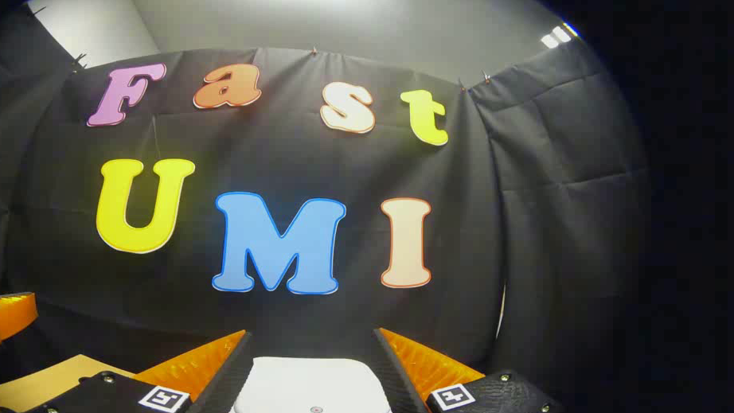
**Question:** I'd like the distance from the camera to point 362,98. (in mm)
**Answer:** About 865 millimetres.

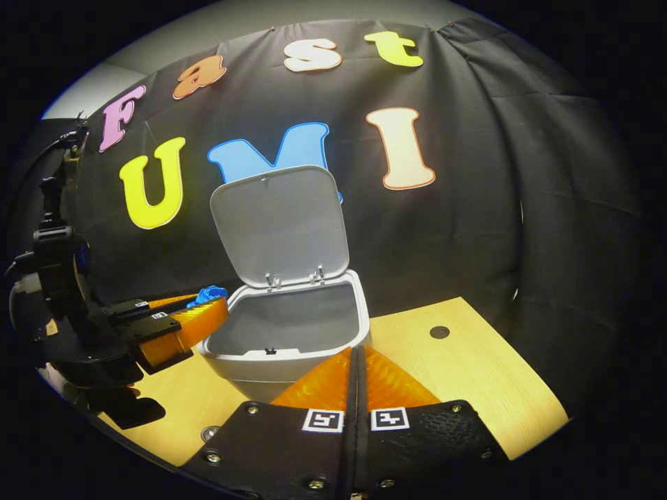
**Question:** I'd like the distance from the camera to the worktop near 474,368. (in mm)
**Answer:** About 361 millimetres.

